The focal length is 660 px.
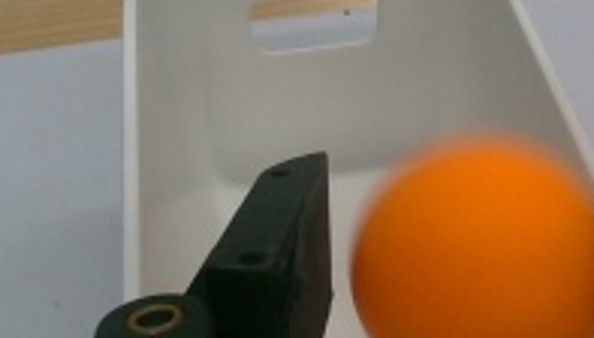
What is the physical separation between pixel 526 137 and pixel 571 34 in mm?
163

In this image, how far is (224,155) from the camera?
24.5 centimetres

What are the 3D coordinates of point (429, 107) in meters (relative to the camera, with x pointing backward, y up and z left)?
(-0.235, 0.022, -0.048)

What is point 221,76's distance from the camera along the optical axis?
0.735 feet

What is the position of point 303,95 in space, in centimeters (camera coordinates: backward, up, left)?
(-23.1, 2.5, -0.3)

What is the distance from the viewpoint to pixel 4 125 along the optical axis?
0.296 m

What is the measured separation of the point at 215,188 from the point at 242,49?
0.185ft

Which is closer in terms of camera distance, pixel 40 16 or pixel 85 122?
pixel 85 122

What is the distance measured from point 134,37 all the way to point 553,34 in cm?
21.1

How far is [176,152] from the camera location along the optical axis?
0.201m

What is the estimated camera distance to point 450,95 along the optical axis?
0.224 meters

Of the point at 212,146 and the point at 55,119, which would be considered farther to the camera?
the point at 55,119

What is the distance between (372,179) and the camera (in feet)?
0.823

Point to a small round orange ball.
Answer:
[480,270]

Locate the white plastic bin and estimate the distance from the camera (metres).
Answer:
[218,19], 0.209 metres

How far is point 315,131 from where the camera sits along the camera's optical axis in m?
0.242

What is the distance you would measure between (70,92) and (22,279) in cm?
9.1

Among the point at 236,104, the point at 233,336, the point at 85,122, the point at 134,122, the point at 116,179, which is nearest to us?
the point at 233,336

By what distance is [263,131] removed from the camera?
24.0cm
